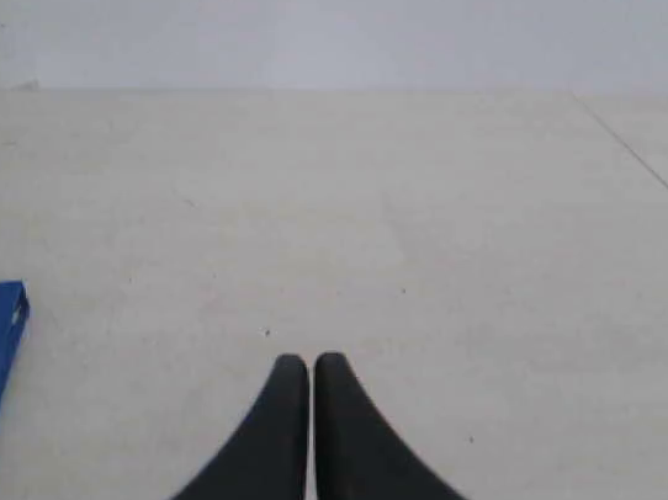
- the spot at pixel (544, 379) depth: 35.7 cm
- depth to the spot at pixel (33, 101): 62.2 cm
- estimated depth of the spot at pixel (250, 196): 49.9 cm
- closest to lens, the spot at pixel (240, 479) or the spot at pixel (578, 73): the spot at pixel (240, 479)
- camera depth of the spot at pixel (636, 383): 35.8 cm
